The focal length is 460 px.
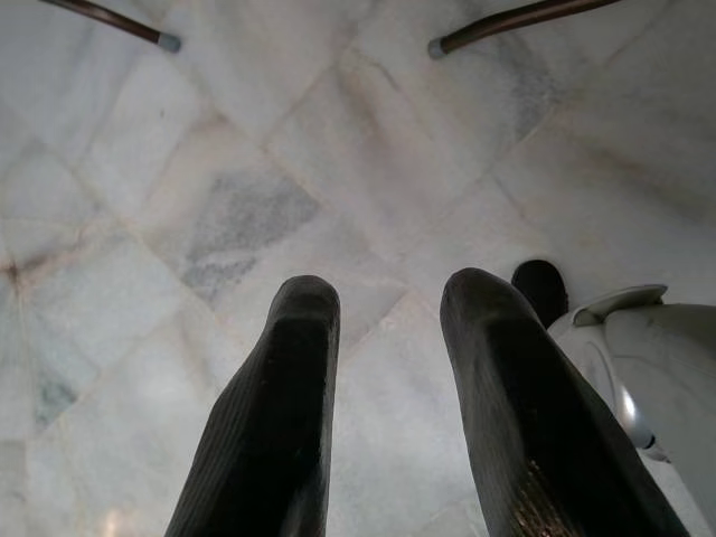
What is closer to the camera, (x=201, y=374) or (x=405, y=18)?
(x=405, y=18)

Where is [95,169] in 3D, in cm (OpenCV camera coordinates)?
(-47.2, -17.2, 80.4)

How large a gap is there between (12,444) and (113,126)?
62.9cm

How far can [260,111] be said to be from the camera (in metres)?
0.717

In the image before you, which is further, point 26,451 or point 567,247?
point 26,451

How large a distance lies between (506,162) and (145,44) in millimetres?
630

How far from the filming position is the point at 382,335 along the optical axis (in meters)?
0.683

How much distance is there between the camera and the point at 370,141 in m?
0.679

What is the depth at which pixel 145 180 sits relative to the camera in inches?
30.45

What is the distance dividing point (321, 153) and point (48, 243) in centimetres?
54.9

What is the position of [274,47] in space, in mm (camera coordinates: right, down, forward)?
(-135, -342, 708)

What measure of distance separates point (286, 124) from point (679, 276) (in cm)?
59.8

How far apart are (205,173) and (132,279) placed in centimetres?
22.8

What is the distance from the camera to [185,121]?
75.0 centimetres

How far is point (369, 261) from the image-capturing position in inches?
26.93

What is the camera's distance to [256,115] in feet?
2.356

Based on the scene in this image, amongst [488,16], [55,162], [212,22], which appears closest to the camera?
[488,16]

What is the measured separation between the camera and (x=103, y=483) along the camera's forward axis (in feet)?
2.685

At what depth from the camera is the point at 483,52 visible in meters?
0.639

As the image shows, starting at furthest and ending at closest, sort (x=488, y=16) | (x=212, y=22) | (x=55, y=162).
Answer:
(x=55, y=162) → (x=212, y=22) → (x=488, y=16)

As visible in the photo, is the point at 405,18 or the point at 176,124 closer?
the point at 405,18

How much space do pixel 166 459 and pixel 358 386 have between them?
0.379 metres

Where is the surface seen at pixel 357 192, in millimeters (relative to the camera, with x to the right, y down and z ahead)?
(-5, -110, 685)
